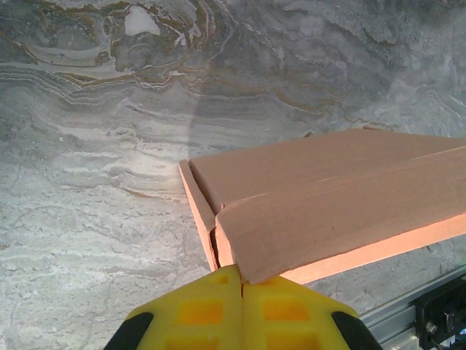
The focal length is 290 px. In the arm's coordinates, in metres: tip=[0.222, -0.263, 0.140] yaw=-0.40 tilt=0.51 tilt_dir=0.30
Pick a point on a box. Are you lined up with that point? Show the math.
Box: at (306, 209)
Spot straight below the gripper: (171, 204)
Error right in the picture ≈ 0.024 m
Error up in the picture ≈ 0.022 m
Picture right, in the arm's axes = (cos(yaw), sin(yaw)) = (cos(-0.40), sin(-0.40)) = (0.921, -0.389)
Picture up, in the arm's axes = (-sin(yaw), cos(yaw)) = (0.389, 0.921)
Move = error right · picture right + error up · picture up = 0.024 · (0.921, -0.389) + 0.022 · (0.389, 0.921) = (0.031, 0.011) m
Target = tip + move = (0.222, -0.263) + (0.031, 0.011) = (0.253, -0.252) m
Length of the move = √(0.031² + 0.011²) = 0.033 m
Lined up (within 0.02 m)? 0.033 ≥ 0.02, so no
